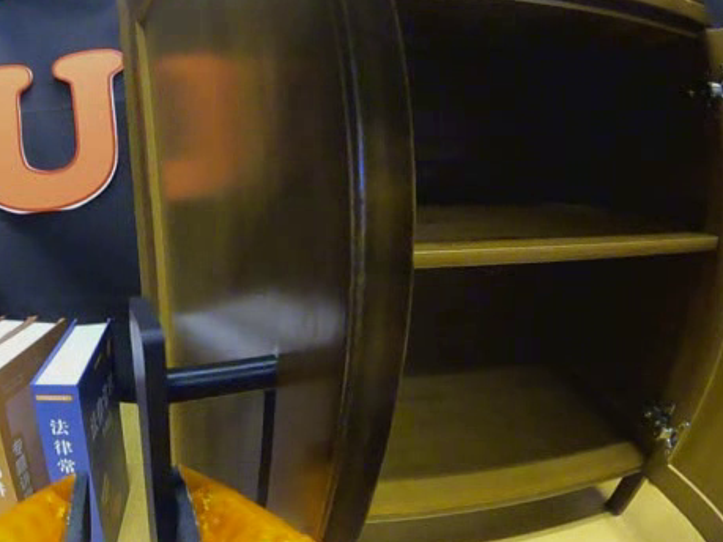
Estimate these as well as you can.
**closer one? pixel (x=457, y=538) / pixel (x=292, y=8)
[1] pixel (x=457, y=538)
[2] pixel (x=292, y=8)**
2

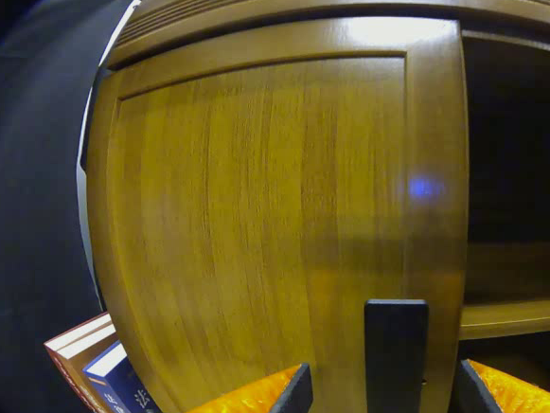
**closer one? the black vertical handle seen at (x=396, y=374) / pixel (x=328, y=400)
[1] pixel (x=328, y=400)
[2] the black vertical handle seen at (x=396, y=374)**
2

